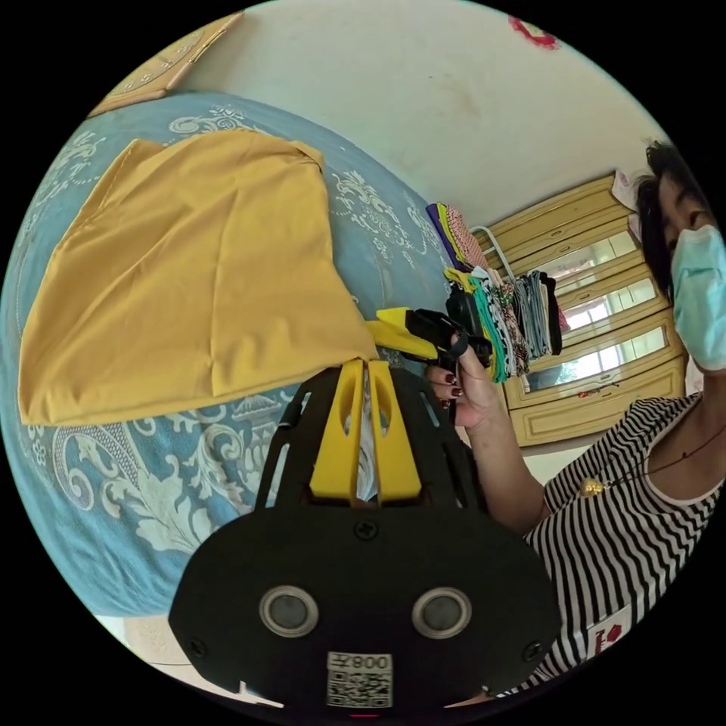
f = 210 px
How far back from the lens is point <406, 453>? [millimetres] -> 73 millimetres.
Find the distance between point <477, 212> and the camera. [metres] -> 1.26 metres.
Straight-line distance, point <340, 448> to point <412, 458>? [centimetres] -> 3 centimetres.
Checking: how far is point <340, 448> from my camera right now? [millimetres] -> 76 millimetres.
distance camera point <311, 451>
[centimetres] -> 7 centimetres.
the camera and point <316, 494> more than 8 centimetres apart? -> No.
